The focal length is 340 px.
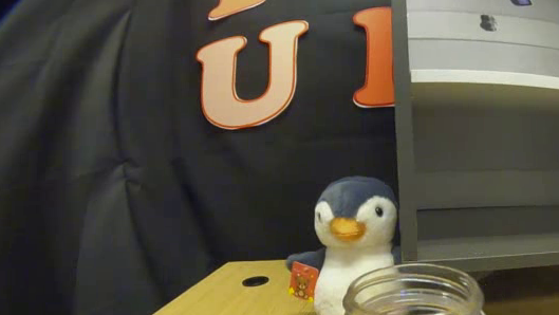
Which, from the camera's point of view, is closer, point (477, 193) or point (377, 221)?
point (377, 221)

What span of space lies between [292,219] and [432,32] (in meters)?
0.59

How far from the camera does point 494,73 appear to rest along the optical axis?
0.28m

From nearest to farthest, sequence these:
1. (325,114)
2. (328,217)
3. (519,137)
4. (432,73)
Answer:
(432,73) < (328,217) < (519,137) < (325,114)

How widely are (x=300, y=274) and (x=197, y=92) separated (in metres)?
0.73

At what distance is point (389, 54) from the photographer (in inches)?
31.16

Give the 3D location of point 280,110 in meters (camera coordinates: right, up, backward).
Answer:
(-0.004, 0.137, -0.885)

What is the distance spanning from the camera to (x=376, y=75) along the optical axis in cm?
80.0

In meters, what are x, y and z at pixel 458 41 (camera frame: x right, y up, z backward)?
(0.304, 0.275, -0.569)

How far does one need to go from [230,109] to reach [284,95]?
0.16 metres

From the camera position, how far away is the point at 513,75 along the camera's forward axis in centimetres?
27.2

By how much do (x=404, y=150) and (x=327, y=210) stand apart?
4.95 inches

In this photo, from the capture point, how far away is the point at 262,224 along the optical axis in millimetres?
898

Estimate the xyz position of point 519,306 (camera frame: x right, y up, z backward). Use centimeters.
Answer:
(33.4, -23.4, -35.3)

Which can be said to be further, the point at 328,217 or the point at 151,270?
the point at 151,270

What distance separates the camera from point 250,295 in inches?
24.87

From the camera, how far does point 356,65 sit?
82.5 centimetres

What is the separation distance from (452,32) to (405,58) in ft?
1.20

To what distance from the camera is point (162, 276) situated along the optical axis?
0.93 m

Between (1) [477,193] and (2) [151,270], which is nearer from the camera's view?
(1) [477,193]

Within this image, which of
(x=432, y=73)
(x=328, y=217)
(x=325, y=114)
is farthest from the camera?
(x=325, y=114)

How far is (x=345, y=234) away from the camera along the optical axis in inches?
14.25

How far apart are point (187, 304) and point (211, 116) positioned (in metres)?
0.56
